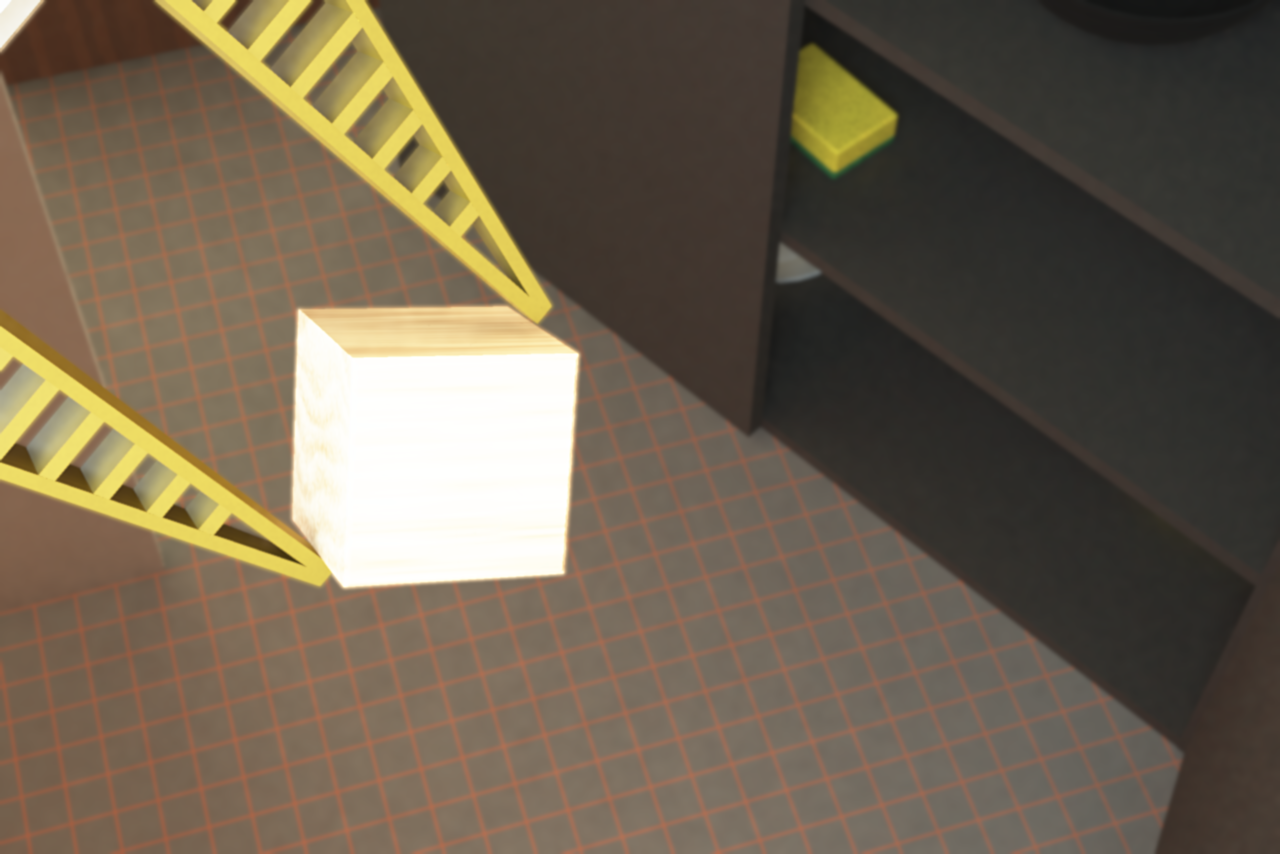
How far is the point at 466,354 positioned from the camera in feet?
1.059

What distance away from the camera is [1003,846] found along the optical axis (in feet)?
4.655

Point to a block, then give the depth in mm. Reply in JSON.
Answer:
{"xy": [432, 443], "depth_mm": 322}

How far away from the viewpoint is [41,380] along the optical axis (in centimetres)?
30.9

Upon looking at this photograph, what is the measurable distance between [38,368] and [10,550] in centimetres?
120.0

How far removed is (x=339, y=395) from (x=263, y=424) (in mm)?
1302

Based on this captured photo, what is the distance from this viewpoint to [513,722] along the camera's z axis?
4.810 ft

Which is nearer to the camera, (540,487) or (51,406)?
(540,487)

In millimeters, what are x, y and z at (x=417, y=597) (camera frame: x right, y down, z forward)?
(-158, 121, 1521)

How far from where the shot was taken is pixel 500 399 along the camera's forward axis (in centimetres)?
32.5

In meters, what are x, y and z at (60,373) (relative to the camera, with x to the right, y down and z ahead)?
(-0.083, -0.008, 0.308)

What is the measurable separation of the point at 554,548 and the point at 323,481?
0.037 meters

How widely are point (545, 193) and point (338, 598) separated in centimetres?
33.6

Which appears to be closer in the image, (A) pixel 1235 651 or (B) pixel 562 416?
(B) pixel 562 416

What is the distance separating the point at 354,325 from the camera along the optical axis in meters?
0.336

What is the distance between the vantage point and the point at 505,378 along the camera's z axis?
12.76 inches

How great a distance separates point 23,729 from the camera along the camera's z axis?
145.9 centimetres

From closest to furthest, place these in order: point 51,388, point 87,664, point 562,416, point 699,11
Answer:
point 51,388, point 562,416, point 699,11, point 87,664
